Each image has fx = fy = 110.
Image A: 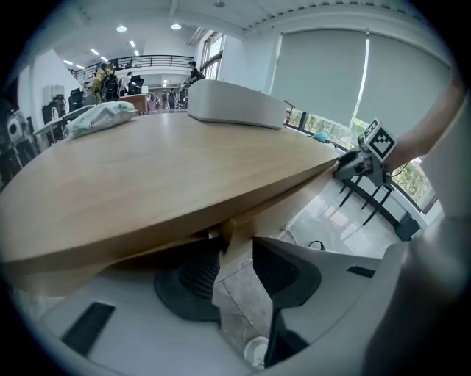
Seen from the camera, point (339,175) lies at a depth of 131 centimetres.
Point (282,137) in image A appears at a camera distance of 20 centimetres.
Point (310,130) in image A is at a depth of 175 centimetres.
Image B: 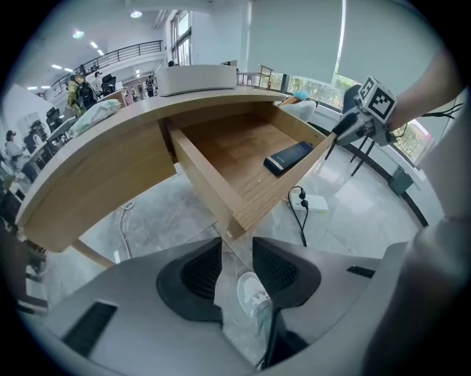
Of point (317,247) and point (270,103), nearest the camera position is point (270,103).
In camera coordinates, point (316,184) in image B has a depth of 66 centimetres.
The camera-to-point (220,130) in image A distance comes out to 15 centimetres.
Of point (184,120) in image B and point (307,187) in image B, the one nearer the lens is point (184,120) in image B.
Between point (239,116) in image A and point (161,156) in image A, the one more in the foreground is point (161,156) in image A.
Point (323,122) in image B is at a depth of 126 centimetres.
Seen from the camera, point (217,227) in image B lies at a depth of 47 centimetres.
